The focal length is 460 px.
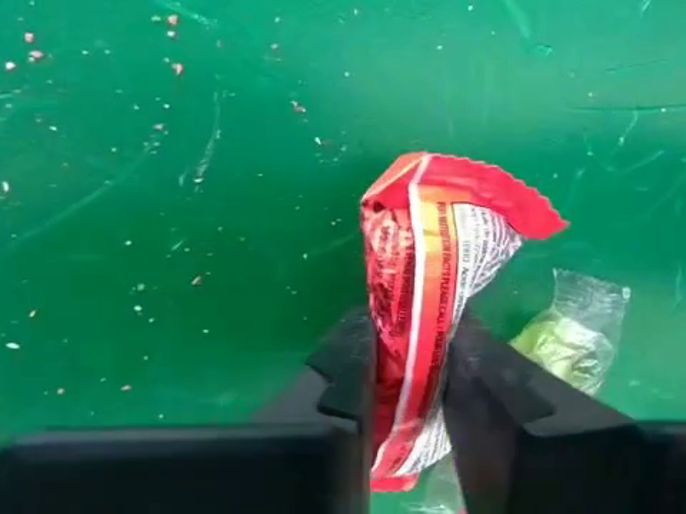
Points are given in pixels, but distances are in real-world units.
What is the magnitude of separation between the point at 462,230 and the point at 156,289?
64 millimetres

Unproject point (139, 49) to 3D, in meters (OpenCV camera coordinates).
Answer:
(-0.038, -0.039, 0.088)

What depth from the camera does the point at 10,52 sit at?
8.5 centimetres

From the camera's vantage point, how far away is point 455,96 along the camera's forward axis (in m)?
0.100

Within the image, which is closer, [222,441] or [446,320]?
[222,441]

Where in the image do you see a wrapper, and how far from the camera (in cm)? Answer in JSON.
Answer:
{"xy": [423, 291], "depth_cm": 8.1}

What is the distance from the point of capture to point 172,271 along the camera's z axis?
0.099m

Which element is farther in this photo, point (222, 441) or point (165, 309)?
point (165, 309)

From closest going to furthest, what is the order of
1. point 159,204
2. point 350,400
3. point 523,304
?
point 350,400, point 159,204, point 523,304

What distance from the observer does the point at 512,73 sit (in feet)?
0.332

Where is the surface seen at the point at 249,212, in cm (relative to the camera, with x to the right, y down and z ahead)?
(-1.9, -0.9, 9.9)

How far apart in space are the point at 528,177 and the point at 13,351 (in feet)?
0.387

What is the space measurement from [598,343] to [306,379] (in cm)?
8.9

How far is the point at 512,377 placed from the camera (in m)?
0.069

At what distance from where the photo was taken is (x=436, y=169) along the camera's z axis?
87mm

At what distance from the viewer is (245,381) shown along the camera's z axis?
0.357 ft

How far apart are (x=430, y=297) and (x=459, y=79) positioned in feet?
0.166

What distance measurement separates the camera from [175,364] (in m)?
0.105
